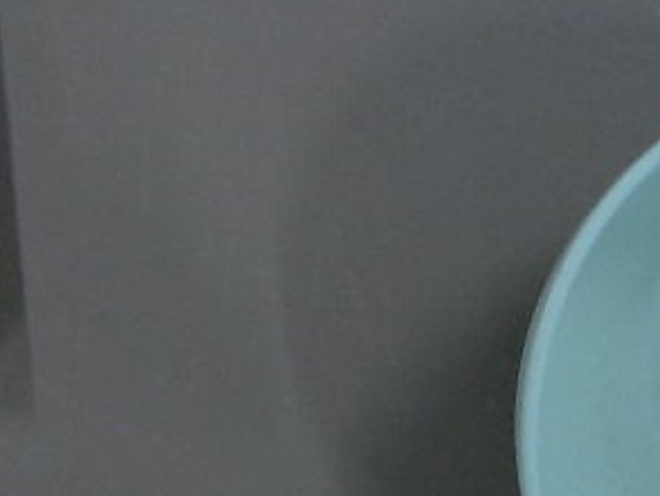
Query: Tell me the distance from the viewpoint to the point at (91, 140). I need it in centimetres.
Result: 23.5
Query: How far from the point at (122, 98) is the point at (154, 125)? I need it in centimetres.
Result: 0.9
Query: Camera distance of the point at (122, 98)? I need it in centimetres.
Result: 23.6
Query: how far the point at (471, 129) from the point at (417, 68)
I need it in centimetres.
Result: 1.9
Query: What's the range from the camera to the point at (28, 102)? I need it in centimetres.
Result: 23.4
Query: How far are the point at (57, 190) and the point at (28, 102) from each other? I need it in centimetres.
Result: 2.0
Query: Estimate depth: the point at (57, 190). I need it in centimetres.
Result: 23.4
